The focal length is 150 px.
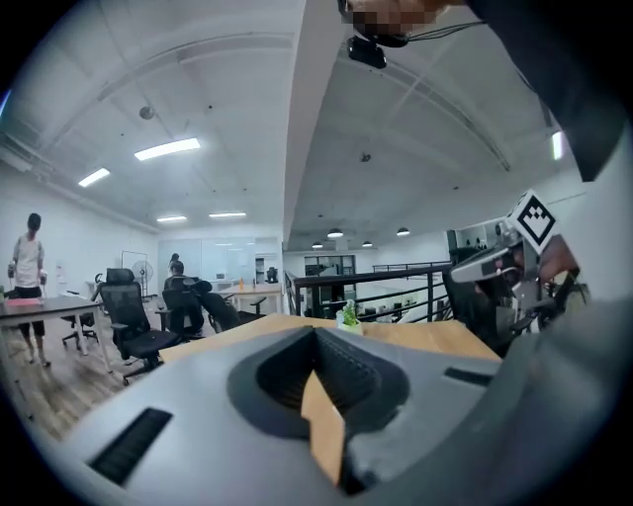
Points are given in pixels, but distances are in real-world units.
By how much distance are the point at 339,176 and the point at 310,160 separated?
1.049m

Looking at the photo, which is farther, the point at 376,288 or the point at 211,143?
the point at 376,288

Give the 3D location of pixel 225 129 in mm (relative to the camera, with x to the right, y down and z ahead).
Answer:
(-1639, -2245, 2006)

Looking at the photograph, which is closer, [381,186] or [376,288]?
[381,186]

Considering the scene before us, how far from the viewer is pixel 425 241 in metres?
6.130

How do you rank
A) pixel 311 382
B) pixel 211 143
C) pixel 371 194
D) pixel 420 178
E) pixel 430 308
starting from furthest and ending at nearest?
pixel 371 194 > pixel 420 178 > pixel 211 143 > pixel 430 308 > pixel 311 382

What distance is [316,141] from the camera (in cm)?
261.3

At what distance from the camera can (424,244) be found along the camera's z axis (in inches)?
242.09

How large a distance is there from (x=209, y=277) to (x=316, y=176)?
456.0cm

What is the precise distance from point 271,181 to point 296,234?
3526 mm

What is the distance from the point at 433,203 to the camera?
507.9 centimetres

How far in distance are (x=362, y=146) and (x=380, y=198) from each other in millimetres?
2767

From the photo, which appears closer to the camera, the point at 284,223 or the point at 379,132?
the point at 379,132

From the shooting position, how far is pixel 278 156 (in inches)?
118.25

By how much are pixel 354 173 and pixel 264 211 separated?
3.465 metres

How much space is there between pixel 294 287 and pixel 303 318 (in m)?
0.295

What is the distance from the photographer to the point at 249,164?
313.5 centimetres

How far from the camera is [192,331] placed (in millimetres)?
1412

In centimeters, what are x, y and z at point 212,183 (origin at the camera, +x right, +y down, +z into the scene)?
(-293.7, -199.4, 354.0)

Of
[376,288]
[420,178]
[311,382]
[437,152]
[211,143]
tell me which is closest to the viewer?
[311,382]

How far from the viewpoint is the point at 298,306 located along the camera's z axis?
1.168 m

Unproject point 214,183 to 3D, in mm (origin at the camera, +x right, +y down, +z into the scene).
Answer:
(-2888, -1999, 3568)

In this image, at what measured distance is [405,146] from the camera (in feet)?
8.593
